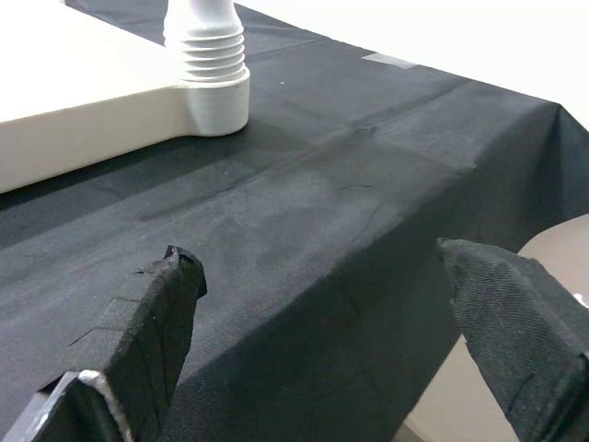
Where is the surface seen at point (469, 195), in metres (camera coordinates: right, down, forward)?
(0.119, -0.015, 0.261)

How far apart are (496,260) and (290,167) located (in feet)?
0.57

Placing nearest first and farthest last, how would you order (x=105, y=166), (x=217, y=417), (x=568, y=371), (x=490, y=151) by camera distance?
(x=568, y=371) < (x=217, y=417) < (x=105, y=166) < (x=490, y=151)

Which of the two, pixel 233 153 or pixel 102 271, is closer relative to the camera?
pixel 102 271

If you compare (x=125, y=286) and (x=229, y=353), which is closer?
(x=125, y=286)

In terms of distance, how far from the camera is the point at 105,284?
155 mm

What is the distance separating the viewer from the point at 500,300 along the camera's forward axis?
0.257 ft

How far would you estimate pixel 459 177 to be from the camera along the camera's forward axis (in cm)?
25.5

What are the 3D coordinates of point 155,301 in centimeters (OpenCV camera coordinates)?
(-2.9, 1.7, 7.4)

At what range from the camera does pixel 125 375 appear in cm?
6.3

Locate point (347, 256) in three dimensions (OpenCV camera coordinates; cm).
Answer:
(2.3, 1.9, 18.1)

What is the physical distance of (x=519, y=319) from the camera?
0.237 feet

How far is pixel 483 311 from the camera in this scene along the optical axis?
8.4cm

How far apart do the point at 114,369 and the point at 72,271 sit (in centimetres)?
12.2

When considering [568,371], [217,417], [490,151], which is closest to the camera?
[568,371]

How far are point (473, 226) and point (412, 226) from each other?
0.08 m

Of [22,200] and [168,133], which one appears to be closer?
[22,200]

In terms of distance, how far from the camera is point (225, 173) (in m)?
0.23

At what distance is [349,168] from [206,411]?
171 mm

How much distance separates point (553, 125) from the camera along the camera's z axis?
384 millimetres

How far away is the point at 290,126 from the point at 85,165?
14.8 cm

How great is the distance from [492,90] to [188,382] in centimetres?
42.3

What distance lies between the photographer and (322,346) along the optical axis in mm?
164
